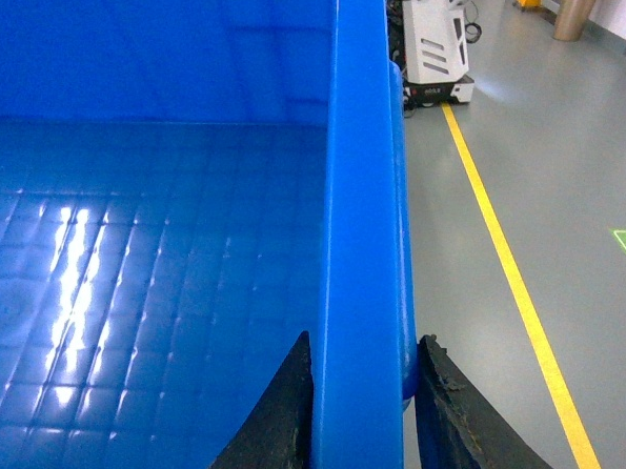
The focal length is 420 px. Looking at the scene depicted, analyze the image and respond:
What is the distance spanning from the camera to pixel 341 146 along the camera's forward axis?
3.83 inches

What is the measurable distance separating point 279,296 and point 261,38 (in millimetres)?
147

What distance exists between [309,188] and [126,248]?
12.4cm

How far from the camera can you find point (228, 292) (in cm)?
25.3

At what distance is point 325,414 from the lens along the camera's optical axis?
7.2cm

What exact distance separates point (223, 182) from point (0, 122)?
0.19m

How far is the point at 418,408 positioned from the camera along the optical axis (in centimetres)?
7.9

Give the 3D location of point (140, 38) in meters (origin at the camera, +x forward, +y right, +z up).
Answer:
(0.247, -0.099, 0.113)

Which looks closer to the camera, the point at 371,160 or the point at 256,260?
the point at 371,160

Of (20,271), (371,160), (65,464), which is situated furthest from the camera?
(20,271)

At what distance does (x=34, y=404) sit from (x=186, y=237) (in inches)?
4.80

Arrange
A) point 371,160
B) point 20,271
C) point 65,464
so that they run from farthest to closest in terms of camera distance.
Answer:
point 20,271 → point 65,464 → point 371,160

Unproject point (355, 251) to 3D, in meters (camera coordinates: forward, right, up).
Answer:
(0.085, 0.008, -0.004)

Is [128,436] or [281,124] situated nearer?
[128,436]

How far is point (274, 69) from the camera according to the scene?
0.26 metres

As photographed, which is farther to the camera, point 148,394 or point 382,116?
point 148,394

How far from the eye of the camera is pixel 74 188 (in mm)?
299

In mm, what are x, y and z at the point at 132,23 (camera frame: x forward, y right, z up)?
(238, -100, 117)

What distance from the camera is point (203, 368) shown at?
0.23 meters

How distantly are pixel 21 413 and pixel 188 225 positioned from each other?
5.36 inches

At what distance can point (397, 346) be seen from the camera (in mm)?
76

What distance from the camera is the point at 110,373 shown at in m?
0.23

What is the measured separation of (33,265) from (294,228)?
167 mm
